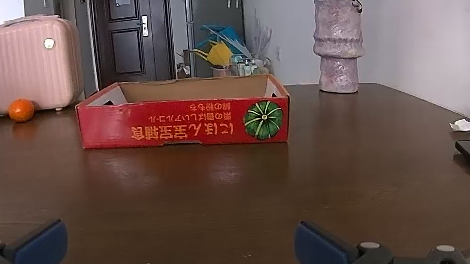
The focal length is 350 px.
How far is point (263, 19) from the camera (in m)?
2.479
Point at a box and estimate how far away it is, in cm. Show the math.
Pixel: (223, 109)
Edges: (77, 117), (289, 107)
Size in pixels = √((289 - 77)² + (117 - 107)²) = 212 px
True size ≈ 32.1 cm
Depth = focal length · true size / size in pixels = 350 · 32.1 / 212 = 53.0 cm
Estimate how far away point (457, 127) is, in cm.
47.1
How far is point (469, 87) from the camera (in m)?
0.552
